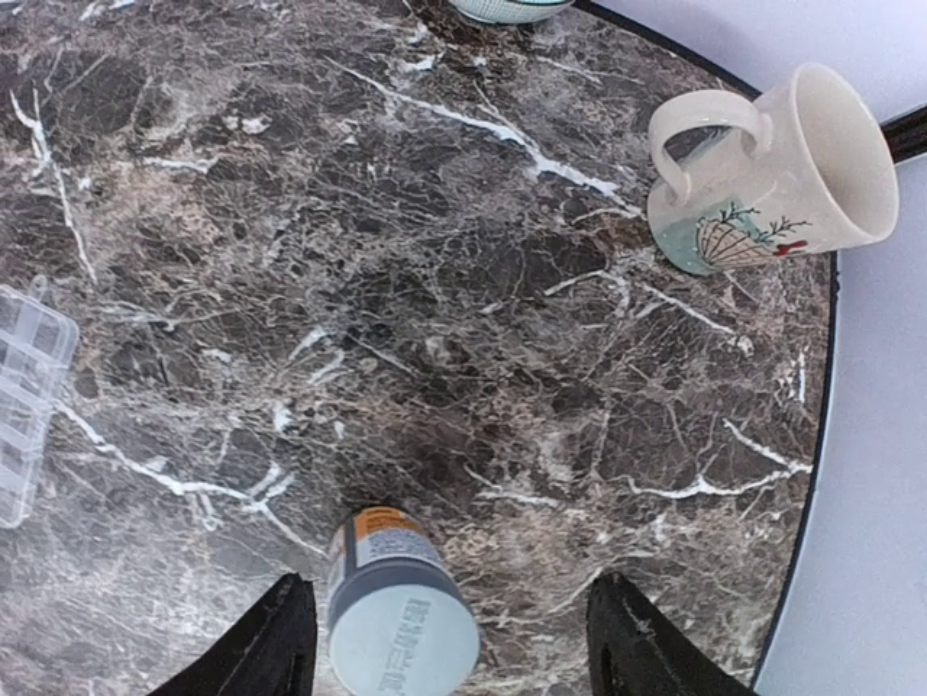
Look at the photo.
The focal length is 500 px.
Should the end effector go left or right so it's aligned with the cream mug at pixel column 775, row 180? Right
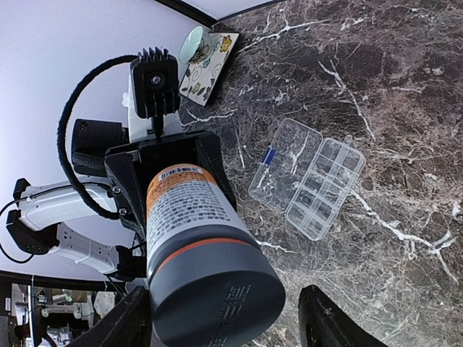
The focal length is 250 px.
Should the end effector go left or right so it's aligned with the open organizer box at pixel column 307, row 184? Right
